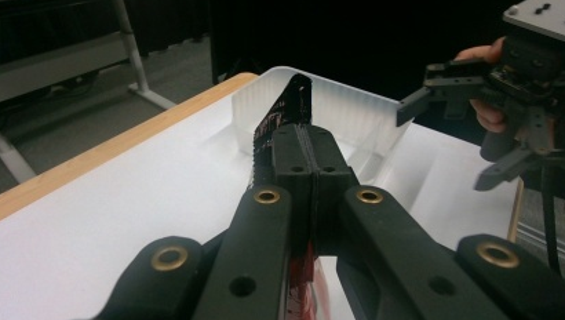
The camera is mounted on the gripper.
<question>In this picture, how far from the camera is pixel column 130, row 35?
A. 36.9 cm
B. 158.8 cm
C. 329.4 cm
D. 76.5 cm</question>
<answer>B</answer>
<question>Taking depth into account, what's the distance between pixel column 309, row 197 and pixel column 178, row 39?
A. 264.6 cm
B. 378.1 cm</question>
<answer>A</answer>
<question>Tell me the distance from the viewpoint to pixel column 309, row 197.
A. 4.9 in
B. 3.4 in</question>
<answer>B</answer>
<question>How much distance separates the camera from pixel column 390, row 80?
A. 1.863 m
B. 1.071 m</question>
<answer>B</answer>
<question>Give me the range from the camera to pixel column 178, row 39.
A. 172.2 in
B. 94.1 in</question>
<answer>B</answer>
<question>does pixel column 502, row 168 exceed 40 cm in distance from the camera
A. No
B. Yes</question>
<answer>A</answer>
